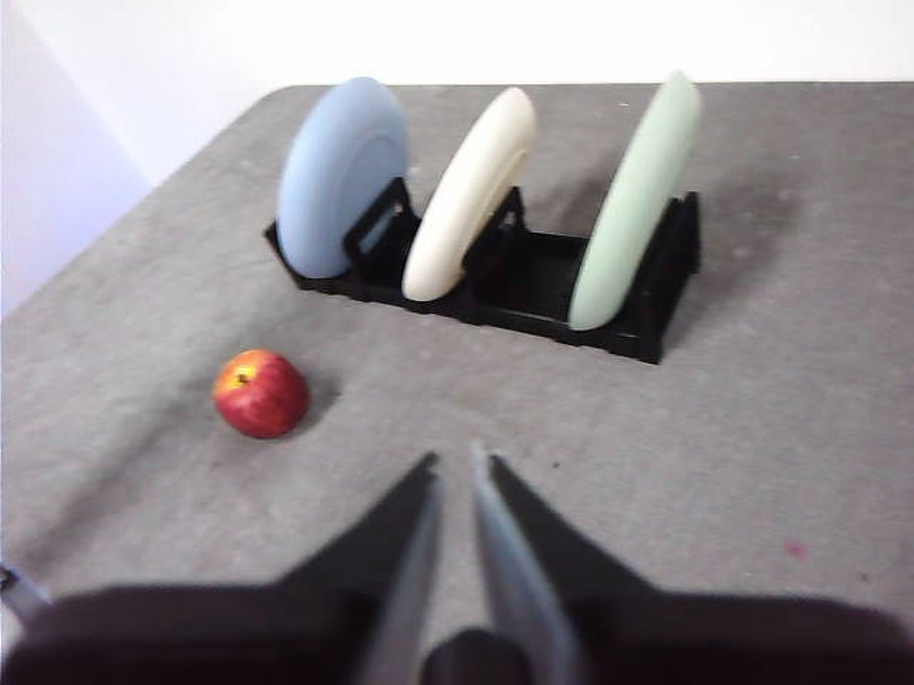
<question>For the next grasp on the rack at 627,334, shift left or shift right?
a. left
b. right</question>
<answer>b</answer>
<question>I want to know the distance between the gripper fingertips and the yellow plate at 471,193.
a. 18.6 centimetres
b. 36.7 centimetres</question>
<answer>b</answer>
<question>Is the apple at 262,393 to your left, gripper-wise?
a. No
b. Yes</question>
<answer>b</answer>
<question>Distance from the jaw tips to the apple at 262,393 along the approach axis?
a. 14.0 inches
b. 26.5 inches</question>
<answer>a</answer>
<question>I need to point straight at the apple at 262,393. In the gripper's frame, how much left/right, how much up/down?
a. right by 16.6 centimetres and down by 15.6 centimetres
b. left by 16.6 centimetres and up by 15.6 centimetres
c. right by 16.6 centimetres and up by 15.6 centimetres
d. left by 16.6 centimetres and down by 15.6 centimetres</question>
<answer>d</answer>
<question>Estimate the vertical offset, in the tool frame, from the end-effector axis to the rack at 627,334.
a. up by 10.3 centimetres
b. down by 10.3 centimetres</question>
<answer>b</answer>
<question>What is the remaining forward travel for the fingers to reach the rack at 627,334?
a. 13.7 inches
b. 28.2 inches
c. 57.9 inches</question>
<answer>a</answer>
